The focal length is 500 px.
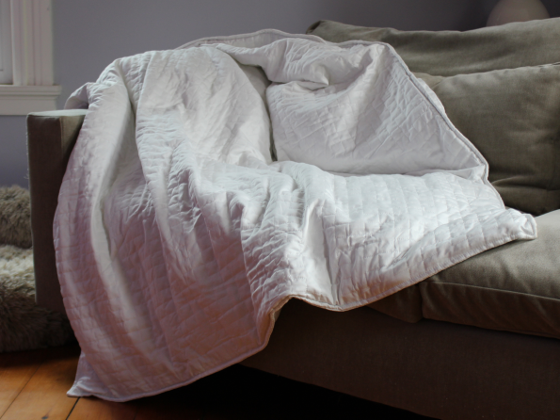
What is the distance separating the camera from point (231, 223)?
0.83 m

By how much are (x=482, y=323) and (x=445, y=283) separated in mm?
80

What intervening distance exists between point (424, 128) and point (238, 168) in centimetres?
44

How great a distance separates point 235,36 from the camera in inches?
55.1

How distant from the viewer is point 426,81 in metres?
1.29

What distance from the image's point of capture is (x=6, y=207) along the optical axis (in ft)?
5.05

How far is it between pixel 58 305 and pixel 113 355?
217 mm

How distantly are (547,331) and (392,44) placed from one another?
991 millimetres

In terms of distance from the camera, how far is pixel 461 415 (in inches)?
29.5

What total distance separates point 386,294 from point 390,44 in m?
0.92

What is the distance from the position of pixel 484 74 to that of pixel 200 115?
27.2 inches

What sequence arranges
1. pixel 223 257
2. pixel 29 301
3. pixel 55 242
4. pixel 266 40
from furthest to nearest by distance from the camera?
pixel 266 40
pixel 29 301
pixel 55 242
pixel 223 257

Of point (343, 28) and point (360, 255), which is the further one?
point (343, 28)

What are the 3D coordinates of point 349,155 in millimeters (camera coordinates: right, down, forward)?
(163, -126, 1171)

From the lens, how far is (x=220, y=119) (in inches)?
47.1

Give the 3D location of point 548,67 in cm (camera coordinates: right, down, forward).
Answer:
(61, -33, 114)

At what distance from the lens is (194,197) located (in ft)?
2.91

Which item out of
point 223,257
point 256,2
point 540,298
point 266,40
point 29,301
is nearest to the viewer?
point 540,298

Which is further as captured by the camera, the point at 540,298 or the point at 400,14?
the point at 400,14

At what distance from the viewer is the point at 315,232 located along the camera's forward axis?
810 millimetres

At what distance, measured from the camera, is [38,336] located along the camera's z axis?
3.87 feet

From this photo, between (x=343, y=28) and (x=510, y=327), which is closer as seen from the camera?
(x=510, y=327)

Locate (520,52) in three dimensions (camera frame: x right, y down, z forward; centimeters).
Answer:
(60, -39, 125)
